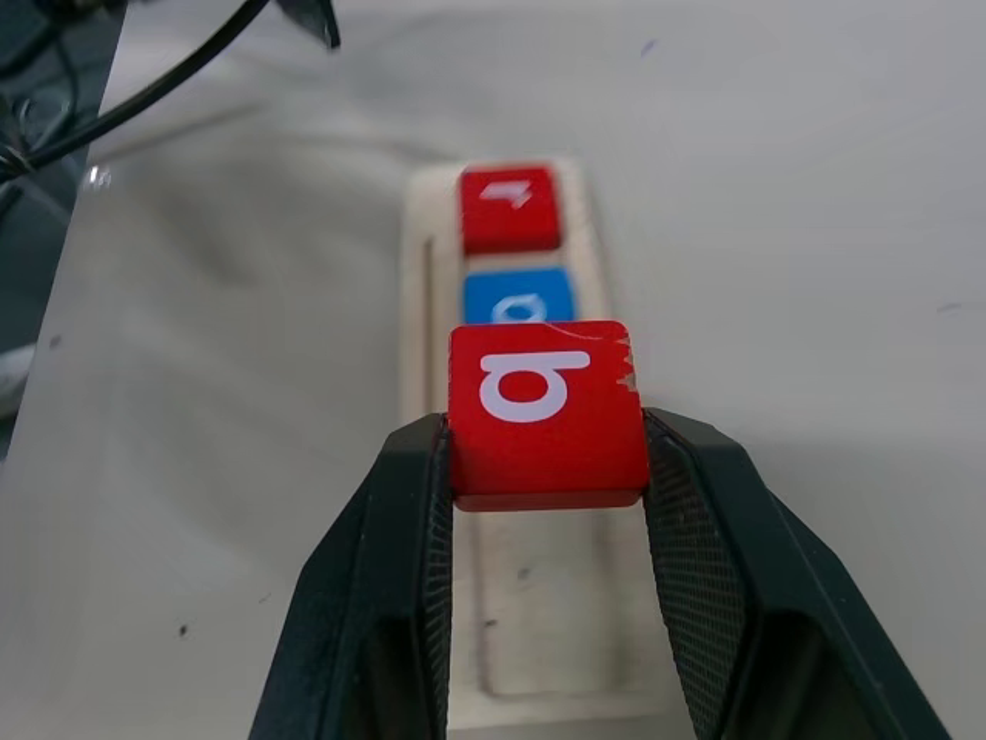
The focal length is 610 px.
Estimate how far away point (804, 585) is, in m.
0.06
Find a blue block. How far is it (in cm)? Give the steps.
Position in the image: (512, 296)
Endpoints: (464, 297), (572, 294)
Size in the image = √((572 − 464)² + (297 − 294)²) = 108 px
Physical size ≈ 3.2 cm
Depth = focal length × physical size ÷ size in the image = 610 × 3.2 ÷ 108 = 18.1 cm
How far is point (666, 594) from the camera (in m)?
0.08
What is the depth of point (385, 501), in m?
0.07
